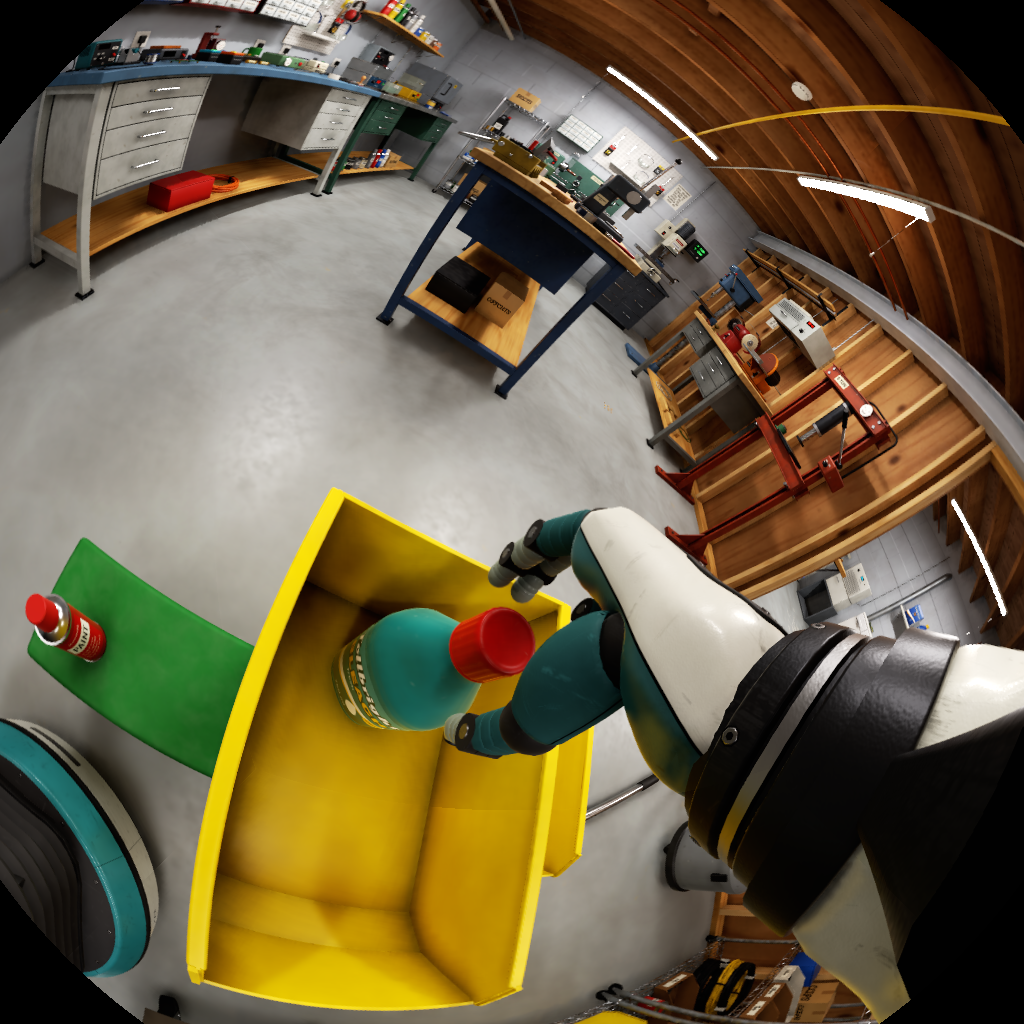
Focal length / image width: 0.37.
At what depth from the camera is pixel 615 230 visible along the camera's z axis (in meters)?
1.296

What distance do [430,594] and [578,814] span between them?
399 millimetres

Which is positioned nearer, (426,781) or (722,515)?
(426,781)

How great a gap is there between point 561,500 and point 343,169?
3073 millimetres

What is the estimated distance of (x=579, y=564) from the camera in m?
0.125

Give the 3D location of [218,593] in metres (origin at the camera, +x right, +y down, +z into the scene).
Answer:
(-0.713, 0.198, 0.716)

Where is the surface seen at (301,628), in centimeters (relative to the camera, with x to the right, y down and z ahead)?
(-21.9, 12.1, 34.1)

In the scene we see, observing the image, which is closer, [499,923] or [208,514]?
[499,923]

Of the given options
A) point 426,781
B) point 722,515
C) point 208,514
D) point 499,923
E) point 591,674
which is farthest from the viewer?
point 722,515

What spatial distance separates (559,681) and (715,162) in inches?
184.93

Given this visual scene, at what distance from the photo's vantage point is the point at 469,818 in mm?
261

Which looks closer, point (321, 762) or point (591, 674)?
point (591, 674)

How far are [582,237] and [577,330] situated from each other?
1988mm

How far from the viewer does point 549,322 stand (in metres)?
2.753

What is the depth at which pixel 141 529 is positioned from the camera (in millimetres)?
631

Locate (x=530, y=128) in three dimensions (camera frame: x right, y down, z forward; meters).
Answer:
(0.209, -4.333, 2.723)

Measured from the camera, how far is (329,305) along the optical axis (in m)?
1.393

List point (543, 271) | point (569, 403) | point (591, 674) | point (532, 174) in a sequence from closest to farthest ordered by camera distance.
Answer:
point (591, 674)
point (532, 174)
point (543, 271)
point (569, 403)

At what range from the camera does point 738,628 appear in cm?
6.8

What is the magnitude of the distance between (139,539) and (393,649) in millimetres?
945

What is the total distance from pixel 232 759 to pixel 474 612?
0.828 ft

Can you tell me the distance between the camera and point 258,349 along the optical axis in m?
1.076

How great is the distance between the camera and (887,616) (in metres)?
2.951
